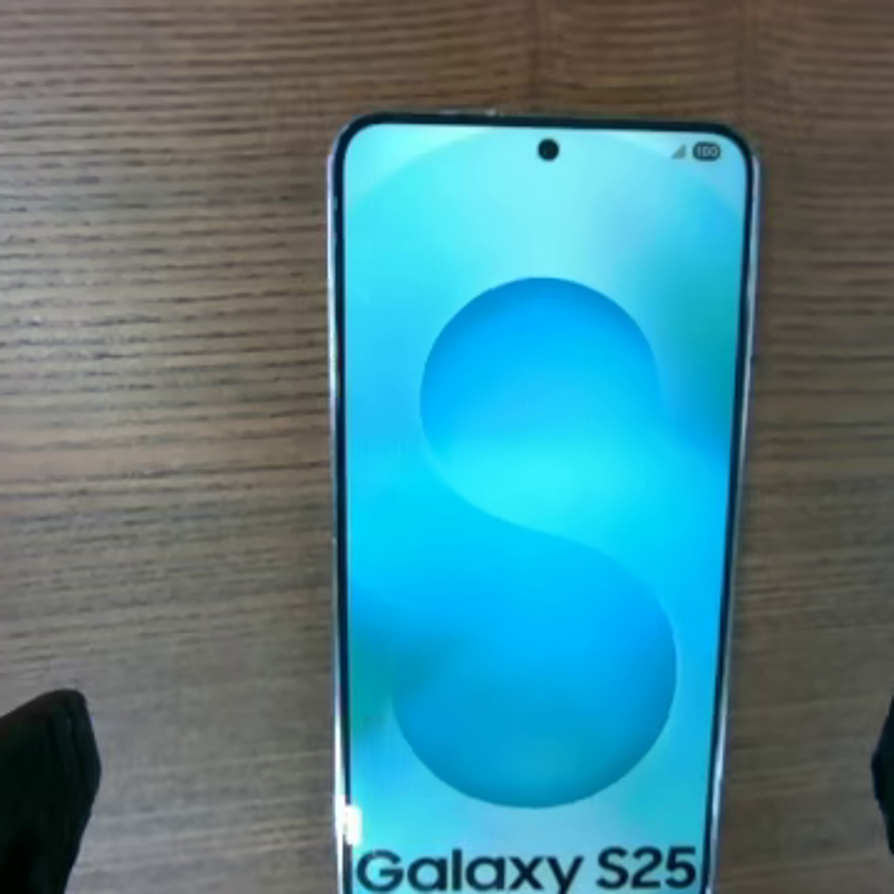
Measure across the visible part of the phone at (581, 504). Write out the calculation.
Real size ≈ 7.0 cm
Edge pixels: (336, 504), (738, 504)
Apparent size = 738 − 336 = 402 px
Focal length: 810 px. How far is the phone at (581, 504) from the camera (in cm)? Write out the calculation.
Depth = focal length × real size ÷ apparent size = 810 × 7.0 ÷ 402 = 14.1 cm
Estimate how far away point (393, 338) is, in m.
0.132
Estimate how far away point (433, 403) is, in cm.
13.4
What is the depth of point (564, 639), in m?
0.142
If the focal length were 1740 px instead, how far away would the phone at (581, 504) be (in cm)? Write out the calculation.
Depth = focal length × real size ÷ apparent size = 1740 × 7.0 ÷ 402 = 30.3 cm
